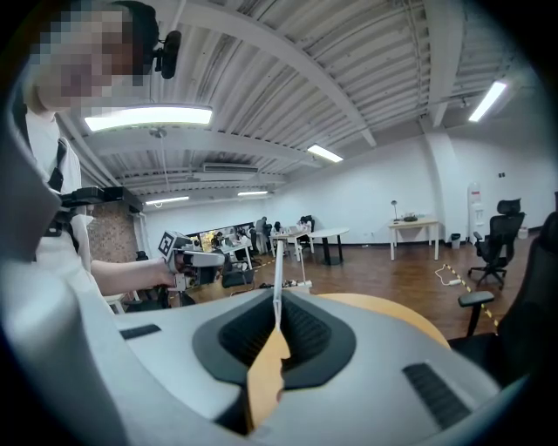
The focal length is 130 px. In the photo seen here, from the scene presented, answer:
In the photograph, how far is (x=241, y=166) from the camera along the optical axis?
316.1 cm

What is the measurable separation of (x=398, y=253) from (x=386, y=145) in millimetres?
2663

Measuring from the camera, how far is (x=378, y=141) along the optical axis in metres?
2.57

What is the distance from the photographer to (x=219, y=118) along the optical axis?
62.23 inches

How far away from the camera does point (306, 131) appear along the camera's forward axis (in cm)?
245.4

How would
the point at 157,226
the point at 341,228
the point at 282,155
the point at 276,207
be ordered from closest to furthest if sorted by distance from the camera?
1. the point at 282,155
2. the point at 341,228
3. the point at 157,226
4. the point at 276,207

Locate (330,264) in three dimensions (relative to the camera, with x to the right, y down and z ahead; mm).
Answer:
(1268, 1019, 2923)

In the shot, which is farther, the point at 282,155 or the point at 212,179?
the point at 212,179

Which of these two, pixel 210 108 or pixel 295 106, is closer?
pixel 210 108

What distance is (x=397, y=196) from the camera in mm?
2573

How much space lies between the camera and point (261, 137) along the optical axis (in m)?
2.41

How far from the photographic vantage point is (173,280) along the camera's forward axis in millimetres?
272

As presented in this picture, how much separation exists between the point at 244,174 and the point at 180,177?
1662 millimetres

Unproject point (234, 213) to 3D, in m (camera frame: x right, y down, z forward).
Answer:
(-1.928, -0.357, 5.754)

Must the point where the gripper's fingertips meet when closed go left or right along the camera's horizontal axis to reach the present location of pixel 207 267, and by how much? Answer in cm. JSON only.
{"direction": "left", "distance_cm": 17.3}

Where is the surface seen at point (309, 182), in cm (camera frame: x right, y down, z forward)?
(112.7, -141.5, 454.0)

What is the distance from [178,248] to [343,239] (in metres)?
4.38

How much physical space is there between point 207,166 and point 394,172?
4452 mm

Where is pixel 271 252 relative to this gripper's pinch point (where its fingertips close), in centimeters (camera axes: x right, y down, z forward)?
(-24.8, 121.7, 526.7)

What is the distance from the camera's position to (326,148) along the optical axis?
7.324ft

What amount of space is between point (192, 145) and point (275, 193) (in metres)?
4.53

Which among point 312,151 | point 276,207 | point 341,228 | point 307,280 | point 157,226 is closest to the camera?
point 312,151

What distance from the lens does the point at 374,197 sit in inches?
118.88

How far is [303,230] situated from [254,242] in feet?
5.22

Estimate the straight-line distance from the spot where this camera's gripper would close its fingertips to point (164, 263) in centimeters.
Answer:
32.9

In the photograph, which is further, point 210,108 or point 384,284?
point 384,284

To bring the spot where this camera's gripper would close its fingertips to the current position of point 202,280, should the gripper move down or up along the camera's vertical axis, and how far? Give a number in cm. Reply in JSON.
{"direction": "down", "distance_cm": 10.4}
